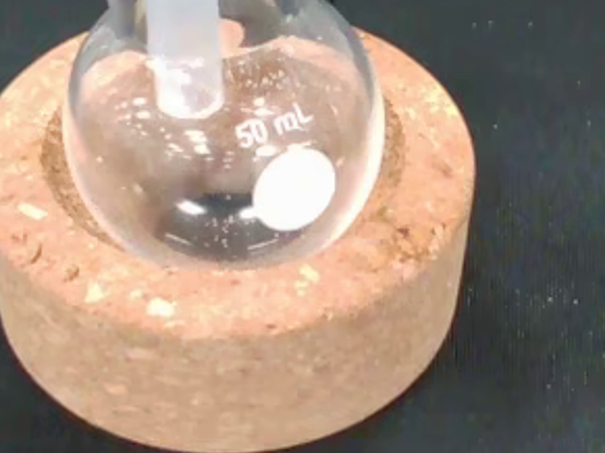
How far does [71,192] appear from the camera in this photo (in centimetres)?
19.5

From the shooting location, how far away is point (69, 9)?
0.277 meters

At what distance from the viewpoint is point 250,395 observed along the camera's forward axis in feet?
0.606

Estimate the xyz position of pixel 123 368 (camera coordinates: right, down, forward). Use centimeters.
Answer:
(-2.5, 2.0, 18.3)

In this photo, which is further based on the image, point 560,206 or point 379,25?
point 379,25

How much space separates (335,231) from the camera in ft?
0.612

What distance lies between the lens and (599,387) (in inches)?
8.10

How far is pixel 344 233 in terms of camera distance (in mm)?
187

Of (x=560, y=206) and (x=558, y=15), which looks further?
(x=558, y=15)

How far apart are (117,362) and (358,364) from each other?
3.5 centimetres

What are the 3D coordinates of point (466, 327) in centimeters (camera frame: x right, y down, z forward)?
(2.8, 1.7, 21.4)

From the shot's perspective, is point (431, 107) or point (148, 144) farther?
point (431, 107)

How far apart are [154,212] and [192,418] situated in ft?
0.102

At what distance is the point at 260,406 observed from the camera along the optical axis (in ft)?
0.614

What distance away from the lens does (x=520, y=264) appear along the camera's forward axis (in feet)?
0.738

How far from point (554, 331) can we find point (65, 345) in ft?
0.268

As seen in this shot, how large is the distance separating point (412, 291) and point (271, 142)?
30 millimetres
